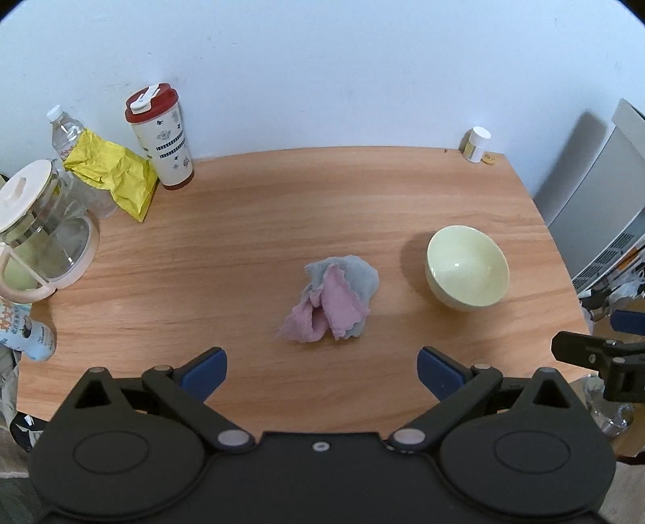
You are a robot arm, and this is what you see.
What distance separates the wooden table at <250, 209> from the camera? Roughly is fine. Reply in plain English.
Around 18 inches.
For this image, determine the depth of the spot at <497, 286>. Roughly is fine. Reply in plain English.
Somewhere near 13 inches.
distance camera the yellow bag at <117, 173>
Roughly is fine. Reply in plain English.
Roughly 15 inches from the viewpoint.
